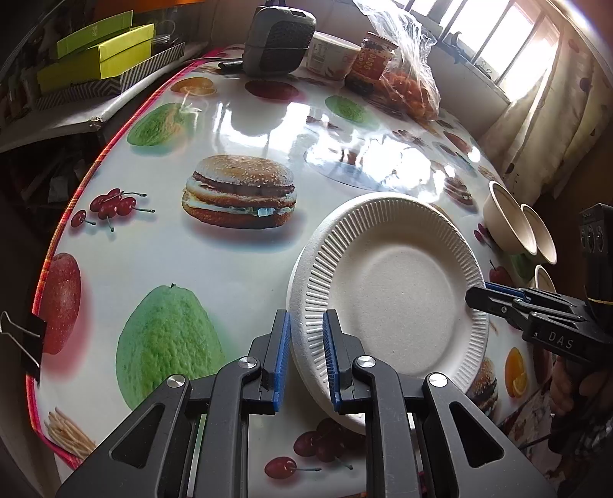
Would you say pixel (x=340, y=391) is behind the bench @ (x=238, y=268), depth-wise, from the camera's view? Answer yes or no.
No.
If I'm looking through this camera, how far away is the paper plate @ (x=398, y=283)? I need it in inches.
6.2
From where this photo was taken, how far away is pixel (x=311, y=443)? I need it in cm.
11.2
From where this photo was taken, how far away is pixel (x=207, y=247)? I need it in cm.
15.3
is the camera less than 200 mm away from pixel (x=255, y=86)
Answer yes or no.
No.
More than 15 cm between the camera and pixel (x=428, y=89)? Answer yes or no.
Yes.
